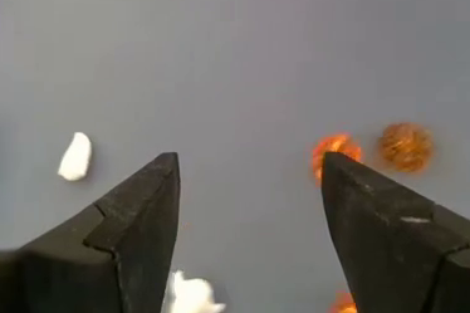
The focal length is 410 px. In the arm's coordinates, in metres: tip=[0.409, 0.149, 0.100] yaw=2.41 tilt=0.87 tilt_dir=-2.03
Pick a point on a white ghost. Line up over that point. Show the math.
White ghost: pixel (194, 306)
Spot straight below the gripper: (296, 234)
Error right in the picture ≈ -0.048 m
Error up in the picture ≈ -0.030 m
Picture right, in the arm's axes = (cos(yaw), sin(yaw)) = (cos(2.41), sin(2.41)) = (-0.744, 0.668)
Picture up, in the arm's axes = (-sin(yaw), cos(yaw)) = (-0.668, -0.744)
Move = error right × picture right + error up × picture up = -0.048 × (-0.744, 0.668) + (-0.030) × (-0.668, -0.744) = (0.056, -0.010) m
New position = tip + move = (0.409, 0.149) + (0.056, -0.010) = (0.465, 0.139) m
Length of the move = √(0.056² + (-0.010)²) = 0.057 m
Already lined up (within 0.02 m)? 0.057 ≥ 0.02, so no
